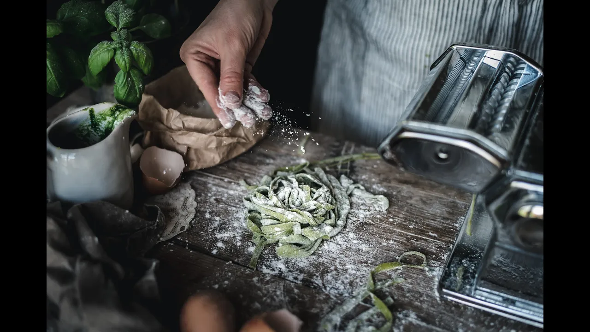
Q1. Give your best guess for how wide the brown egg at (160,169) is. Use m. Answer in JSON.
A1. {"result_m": 0.045}

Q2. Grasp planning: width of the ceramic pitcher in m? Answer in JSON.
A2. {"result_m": 0.083}

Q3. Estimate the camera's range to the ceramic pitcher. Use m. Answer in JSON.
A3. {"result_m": 0.430}

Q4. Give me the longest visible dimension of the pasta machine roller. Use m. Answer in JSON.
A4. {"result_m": 0.203}

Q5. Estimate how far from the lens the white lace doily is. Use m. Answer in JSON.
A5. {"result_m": 0.504}

